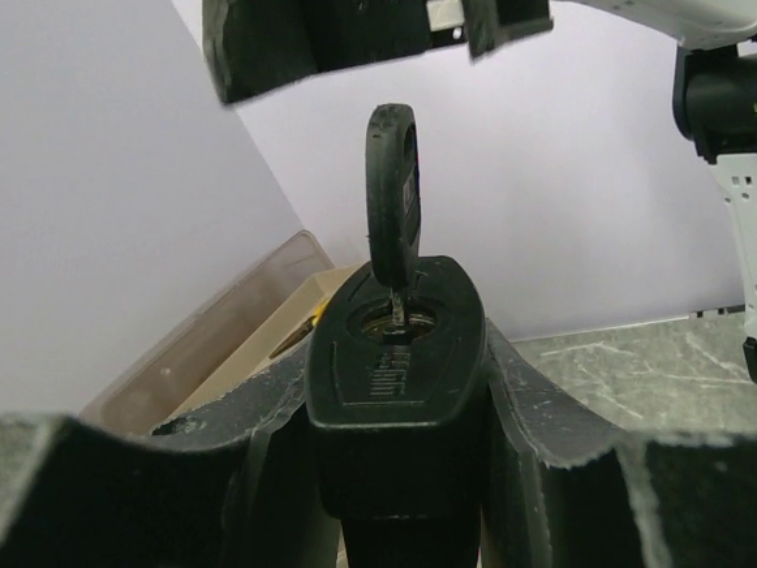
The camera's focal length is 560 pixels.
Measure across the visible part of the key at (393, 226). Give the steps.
Real size: about 4.1 cm
Edge pixels: (393, 104), (393, 327)
Apparent size = 327 - 104 = 223 px
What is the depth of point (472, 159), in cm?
87.6
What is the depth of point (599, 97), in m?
0.761
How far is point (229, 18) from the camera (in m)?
0.111
